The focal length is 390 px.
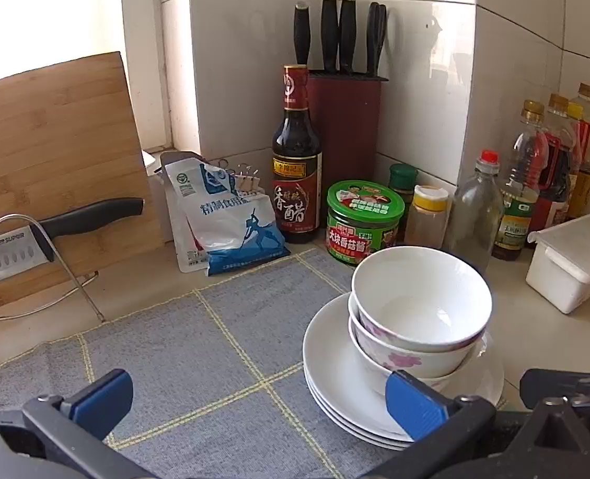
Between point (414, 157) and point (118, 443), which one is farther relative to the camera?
point (414, 157)

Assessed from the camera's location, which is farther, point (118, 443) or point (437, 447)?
point (118, 443)

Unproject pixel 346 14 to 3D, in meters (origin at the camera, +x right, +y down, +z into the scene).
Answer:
(0.081, -0.329, 0.498)

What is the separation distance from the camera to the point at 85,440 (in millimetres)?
68

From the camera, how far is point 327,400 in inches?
10.95

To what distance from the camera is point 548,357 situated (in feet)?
1.196

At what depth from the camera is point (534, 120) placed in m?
0.450

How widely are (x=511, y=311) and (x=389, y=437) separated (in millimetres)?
281

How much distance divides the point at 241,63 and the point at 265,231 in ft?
0.795

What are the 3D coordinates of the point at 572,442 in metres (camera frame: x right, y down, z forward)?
(0.062, 0.041, 0.060)

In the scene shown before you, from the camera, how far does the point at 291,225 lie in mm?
537

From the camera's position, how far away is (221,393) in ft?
1.064

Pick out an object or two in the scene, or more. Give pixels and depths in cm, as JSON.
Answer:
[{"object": "green-lidded jar", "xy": [363, 221], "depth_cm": 47.0}, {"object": "knife block", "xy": [344, 119], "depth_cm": 51.9}, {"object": "grey checked cloth", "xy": [180, 357], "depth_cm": 36.0}, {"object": "vinegar bottle", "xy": [297, 159], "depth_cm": 48.9}, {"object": "salt bag", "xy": [223, 214], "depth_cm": 48.2}]

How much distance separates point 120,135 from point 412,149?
392 millimetres

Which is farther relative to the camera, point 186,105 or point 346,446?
point 186,105

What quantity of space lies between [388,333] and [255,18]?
1.505 feet

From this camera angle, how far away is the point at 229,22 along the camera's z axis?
0.469 meters

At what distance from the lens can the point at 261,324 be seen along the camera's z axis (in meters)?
0.406
